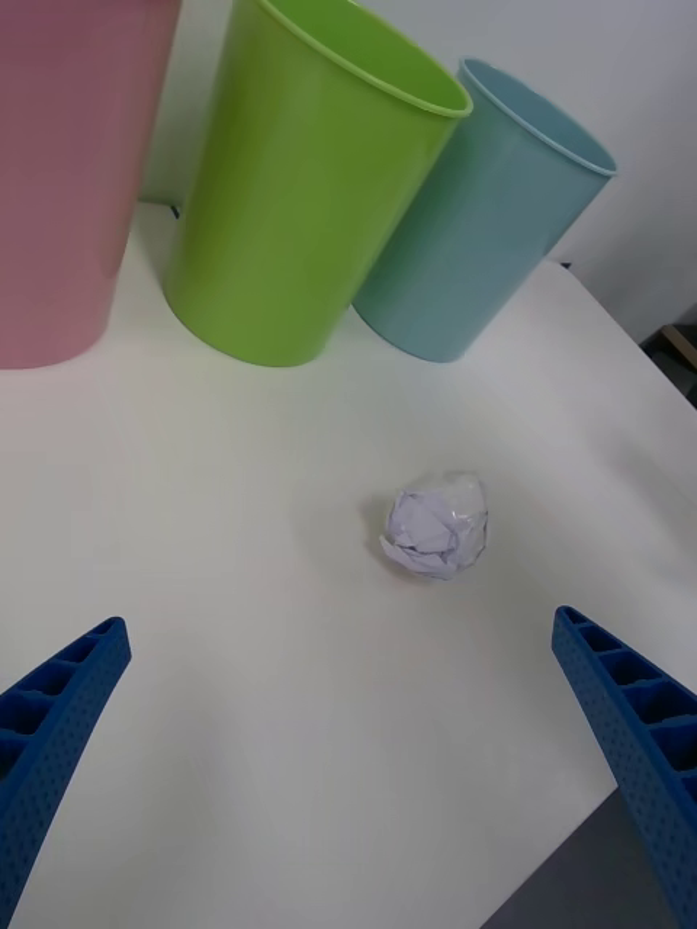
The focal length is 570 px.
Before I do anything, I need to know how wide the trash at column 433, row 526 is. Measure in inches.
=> about 2.6 in
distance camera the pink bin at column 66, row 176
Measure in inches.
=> about 11.2 in
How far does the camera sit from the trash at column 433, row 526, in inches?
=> about 14.5 in
